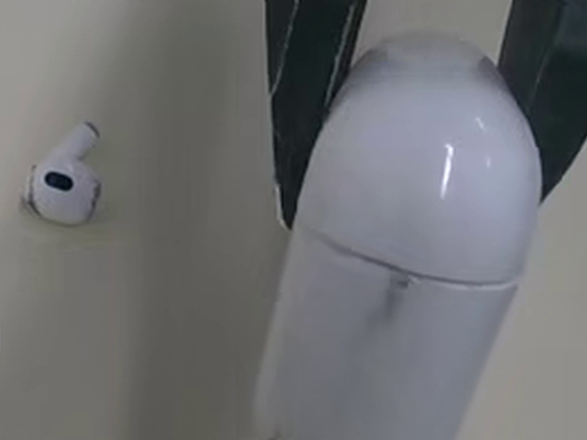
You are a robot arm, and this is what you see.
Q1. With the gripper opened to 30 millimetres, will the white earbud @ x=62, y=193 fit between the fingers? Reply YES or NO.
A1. YES

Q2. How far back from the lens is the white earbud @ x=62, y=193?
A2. ~199 millimetres

